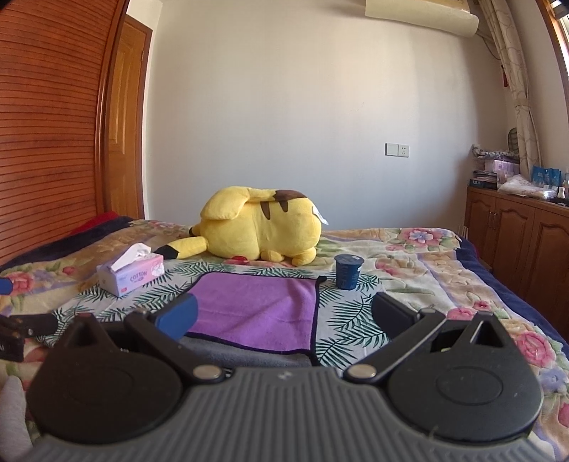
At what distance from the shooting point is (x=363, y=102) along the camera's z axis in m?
1.511

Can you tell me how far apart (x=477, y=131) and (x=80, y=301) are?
87.84 inches

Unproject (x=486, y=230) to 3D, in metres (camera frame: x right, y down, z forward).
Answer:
(1.228, -0.021, 1.271)

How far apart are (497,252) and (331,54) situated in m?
1.622

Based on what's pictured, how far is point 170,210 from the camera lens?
6.185 ft

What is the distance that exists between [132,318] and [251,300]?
16.77 inches

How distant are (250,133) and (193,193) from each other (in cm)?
59.6

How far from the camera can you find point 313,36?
142.9 cm

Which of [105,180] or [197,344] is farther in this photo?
[105,180]

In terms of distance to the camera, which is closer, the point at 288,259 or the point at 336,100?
the point at 288,259

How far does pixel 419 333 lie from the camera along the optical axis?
0.070 metres

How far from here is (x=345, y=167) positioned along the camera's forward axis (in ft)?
5.377

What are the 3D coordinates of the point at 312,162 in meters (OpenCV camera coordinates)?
(0.172, -0.457, 1.661)

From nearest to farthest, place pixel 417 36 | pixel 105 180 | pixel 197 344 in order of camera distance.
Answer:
pixel 197 344 → pixel 105 180 → pixel 417 36

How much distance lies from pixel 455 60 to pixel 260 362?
7.037 ft

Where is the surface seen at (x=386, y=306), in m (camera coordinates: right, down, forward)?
(0.045, 0.033, 0.108)

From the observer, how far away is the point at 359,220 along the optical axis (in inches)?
67.22

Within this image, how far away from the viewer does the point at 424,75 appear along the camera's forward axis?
138.5 cm

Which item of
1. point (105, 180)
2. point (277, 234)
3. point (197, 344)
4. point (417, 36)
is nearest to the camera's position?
point (197, 344)

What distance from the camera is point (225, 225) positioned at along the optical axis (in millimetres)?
744

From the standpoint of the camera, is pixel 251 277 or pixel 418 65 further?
pixel 418 65

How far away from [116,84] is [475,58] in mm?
2628

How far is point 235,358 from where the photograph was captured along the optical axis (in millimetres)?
314
